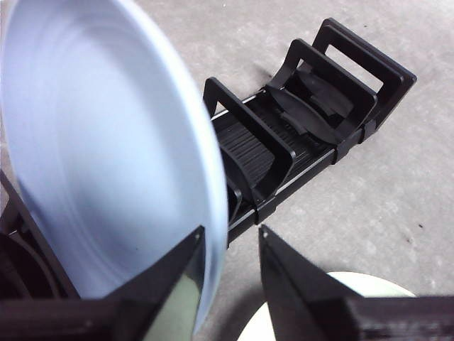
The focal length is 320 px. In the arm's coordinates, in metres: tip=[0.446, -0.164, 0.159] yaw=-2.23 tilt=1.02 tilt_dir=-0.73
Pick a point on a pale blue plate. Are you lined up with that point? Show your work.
Pale blue plate: pixel (93, 141)
Where the gripper would land if lowered vertically: (211, 319)
Offset right in the picture ≈ -0.082 m
Offset up in the picture ≈ 0.075 m
Picture right, in the arm's axes = (cos(yaw), sin(yaw)) = (cos(-2.23), sin(-2.23)) = (-0.612, -0.790)
Picture up, in the arm's axes = (-sin(yaw), cos(yaw)) = (0.790, -0.612)
Move = offset right × picture right + offset up × picture up = -0.082 × (-0.612, -0.790) + 0.075 × (0.790, -0.612) = (0.109, 0.019) m
Goal = tip + move = (0.446, -0.164) + (0.109, 0.019) = (0.555, -0.145) m
Length of the move = √(0.109² + 0.019²) = 0.111 m
Lined up (within 0.02 m)? 0.111 ≥ 0.02, so no
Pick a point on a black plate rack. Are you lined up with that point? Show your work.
Black plate rack: pixel (320, 93)
Where the gripper would land if lowered vertically: (211, 319)
Offset right in the picture ≈ 0.109 m
Offset up in the picture ≈ 0.226 m
Picture right, in the arm's axes = (cos(yaw), sin(yaw)) = (cos(-2.23), sin(-2.23)) = (-0.612, -0.790)
Picture up, in the arm's axes = (-sin(yaw), cos(yaw)) = (0.790, -0.612)
Move = offset right × picture right + offset up × picture up = 0.109 × (-0.612, -0.790) + 0.226 × (0.790, -0.612) = (0.112, -0.224) m
Goal = tip + move = (0.446, -0.164) + (0.112, -0.224) = (0.558, -0.388) m
Length of the move = √(0.112² + (-0.224)²) = 0.250 m
Lined up (within 0.02 m)? 0.250 ≥ 0.02, so no
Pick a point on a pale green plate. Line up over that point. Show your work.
Pale green plate: pixel (362, 280)
Where the gripper would land if lowered vertically: (211, 319)
Offset right in the picture ≈ 0.114 m
Offset up in the picture ≈ 0.026 m
Picture right, in the arm's axes = (cos(yaw), sin(yaw)) = (cos(-2.23), sin(-2.23)) = (-0.612, -0.790)
Picture up, in the arm's axes = (-sin(yaw), cos(yaw)) = (0.790, -0.612)
Move = offset right × picture right + offset up × picture up = 0.114 × (-0.612, -0.790) + 0.026 × (0.790, -0.612) = (-0.049, -0.106) m
Goal = tip + move = (0.446, -0.164) + (-0.049, -0.106) = (0.397, -0.270) m
Length of the move = √((-0.049)² + (-0.106)²) = 0.117 m
Lined up to begin with (within 0.02 m)? 0.117 ≥ 0.02, so no
